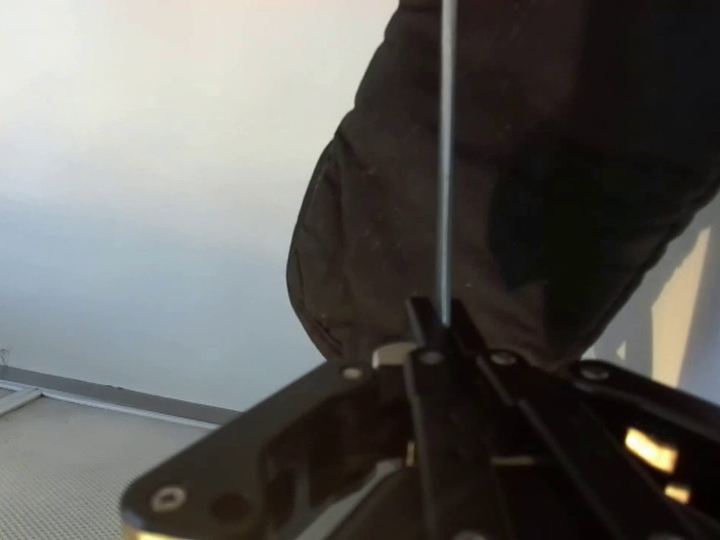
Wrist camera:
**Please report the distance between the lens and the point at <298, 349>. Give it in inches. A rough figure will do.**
About 20 inches from the camera.

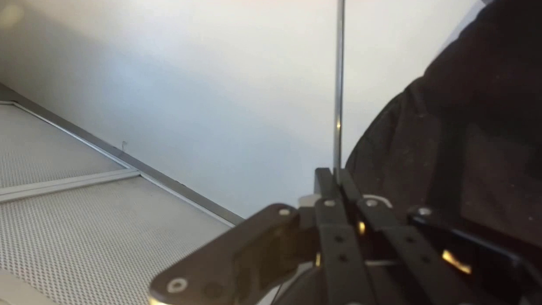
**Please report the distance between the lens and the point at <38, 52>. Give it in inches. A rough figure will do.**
About 23 inches from the camera.

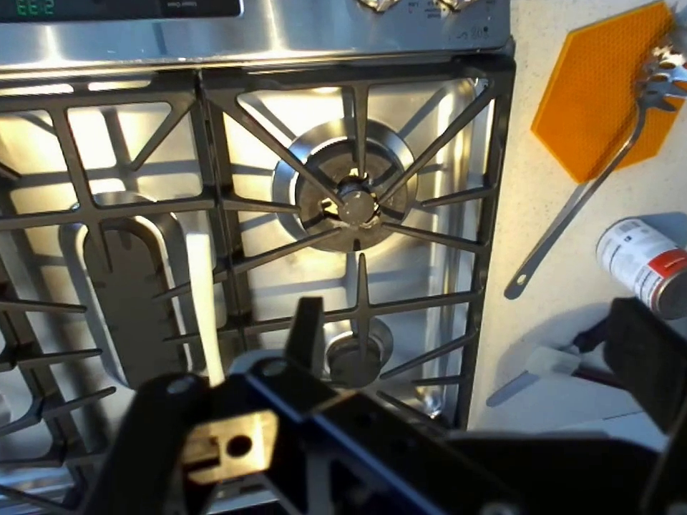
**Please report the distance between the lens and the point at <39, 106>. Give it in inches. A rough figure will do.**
About 16 inches from the camera.

